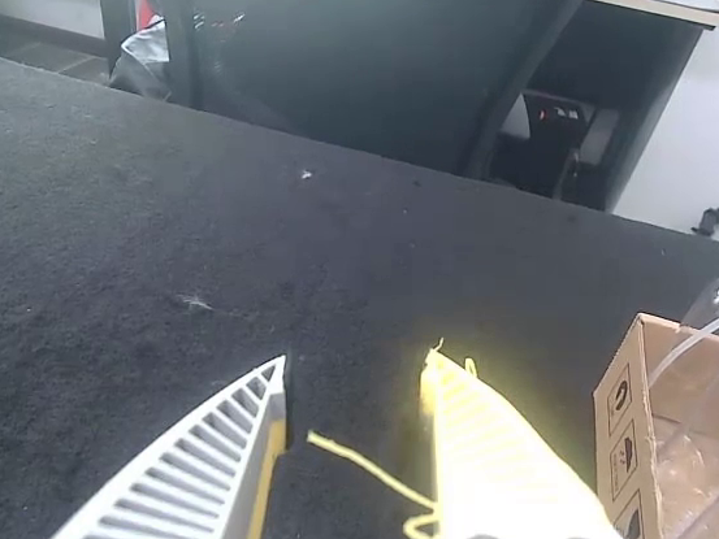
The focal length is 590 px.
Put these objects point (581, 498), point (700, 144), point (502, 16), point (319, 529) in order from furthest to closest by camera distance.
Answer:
1. point (700, 144)
2. point (502, 16)
3. point (319, 529)
4. point (581, 498)

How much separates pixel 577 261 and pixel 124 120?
34.2 centimetres

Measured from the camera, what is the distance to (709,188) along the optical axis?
1.549 metres

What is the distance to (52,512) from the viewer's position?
206 millimetres

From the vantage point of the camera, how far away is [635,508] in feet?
0.666

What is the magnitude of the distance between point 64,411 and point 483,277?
230 mm

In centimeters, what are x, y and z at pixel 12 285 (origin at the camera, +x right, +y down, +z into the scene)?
(-17.1, 0.8, 29.3)

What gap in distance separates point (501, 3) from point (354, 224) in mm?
352

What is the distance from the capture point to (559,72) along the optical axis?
1.417 meters

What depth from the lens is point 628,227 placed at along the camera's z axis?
427mm

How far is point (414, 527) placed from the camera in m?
0.221

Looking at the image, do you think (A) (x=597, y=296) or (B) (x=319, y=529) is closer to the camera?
(B) (x=319, y=529)

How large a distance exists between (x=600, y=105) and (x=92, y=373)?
1.478 m

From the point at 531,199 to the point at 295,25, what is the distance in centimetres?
35.9

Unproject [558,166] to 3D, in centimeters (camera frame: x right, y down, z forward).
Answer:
(50.1, -25.9, 150.0)

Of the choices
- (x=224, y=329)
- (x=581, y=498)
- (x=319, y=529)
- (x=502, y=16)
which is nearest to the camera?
(x=581, y=498)

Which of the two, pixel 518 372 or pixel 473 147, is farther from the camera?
pixel 473 147

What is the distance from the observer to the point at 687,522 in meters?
0.237

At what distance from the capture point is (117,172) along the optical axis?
38.9 cm

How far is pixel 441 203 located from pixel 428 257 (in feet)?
0.225

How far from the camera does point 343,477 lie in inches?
9.20

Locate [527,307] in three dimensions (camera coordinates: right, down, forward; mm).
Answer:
(95, 21, 338)
